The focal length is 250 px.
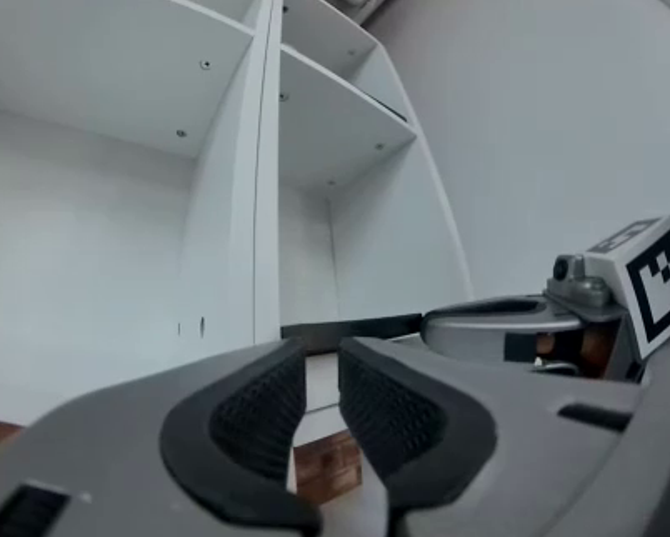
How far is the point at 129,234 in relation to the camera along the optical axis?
274 mm

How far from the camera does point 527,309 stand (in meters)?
0.166

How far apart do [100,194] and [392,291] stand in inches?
17.64

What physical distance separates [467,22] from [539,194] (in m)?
0.685

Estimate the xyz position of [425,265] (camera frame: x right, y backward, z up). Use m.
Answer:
(0.129, -0.350, 0.001)

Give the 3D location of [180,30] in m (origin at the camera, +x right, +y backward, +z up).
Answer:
(-0.153, -0.152, 0.227)

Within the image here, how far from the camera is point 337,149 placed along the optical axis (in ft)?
1.220

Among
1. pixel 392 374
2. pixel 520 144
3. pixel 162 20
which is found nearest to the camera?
pixel 392 374

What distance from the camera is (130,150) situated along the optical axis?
0.281 m

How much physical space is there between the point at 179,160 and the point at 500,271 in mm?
716

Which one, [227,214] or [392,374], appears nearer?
[392,374]

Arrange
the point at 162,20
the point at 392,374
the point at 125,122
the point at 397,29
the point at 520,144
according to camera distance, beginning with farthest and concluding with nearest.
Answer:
the point at 397,29 > the point at 520,144 > the point at 125,122 > the point at 162,20 > the point at 392,374

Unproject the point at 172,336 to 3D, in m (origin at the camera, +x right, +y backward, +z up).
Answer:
(-0.207, -0.292, -0.094)

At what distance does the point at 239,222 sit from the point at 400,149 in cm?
34.7

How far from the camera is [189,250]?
0.249 meters

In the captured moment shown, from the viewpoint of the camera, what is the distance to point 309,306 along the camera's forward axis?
44.1 cm

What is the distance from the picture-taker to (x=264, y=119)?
0.160 m

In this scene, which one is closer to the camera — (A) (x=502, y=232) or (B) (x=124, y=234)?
(B) (x=124, y=234)

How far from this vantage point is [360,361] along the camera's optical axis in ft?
0.329

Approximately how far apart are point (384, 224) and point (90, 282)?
16.94 inches

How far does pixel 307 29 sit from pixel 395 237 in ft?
1.551

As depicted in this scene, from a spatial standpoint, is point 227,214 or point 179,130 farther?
point 179,130

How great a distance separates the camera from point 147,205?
0.294 metres
